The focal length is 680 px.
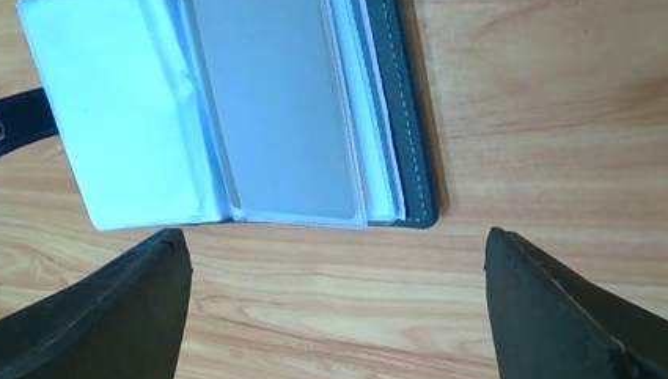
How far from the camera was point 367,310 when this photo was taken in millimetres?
248

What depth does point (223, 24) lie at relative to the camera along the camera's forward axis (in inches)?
8.57

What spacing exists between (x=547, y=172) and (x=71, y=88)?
0.175 m

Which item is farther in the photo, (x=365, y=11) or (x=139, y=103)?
(x=139, y=103)

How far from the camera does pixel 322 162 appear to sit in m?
0.220

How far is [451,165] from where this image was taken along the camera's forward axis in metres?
0.207

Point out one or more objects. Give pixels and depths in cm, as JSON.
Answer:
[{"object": "card holder", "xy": [227, 90], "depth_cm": 22.7}]

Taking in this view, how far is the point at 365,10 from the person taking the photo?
19.4 centimetres

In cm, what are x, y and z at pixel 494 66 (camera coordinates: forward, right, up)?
(18.8, 4.5, 3.5)

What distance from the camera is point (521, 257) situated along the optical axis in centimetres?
11.9

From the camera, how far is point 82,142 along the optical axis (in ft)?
0.858

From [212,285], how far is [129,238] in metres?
0.048

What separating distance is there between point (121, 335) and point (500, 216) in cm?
13.2

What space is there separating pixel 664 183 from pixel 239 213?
0.141 metres

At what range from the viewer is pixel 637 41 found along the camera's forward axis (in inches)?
6.59

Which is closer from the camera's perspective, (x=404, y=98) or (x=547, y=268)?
(x=547, y=268)

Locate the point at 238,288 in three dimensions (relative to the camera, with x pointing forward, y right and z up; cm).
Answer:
(27.9, -3.9, -4.1)
